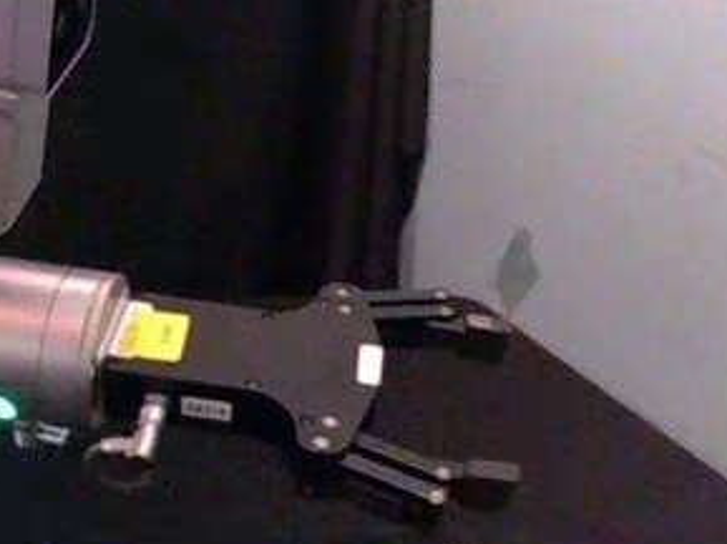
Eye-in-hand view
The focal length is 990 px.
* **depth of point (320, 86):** 39.1 in
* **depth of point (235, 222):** 39.6 in
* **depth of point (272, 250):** 40.5 in
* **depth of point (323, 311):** 15.0 in
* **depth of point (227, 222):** 39.5 in
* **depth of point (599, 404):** 26.7 in
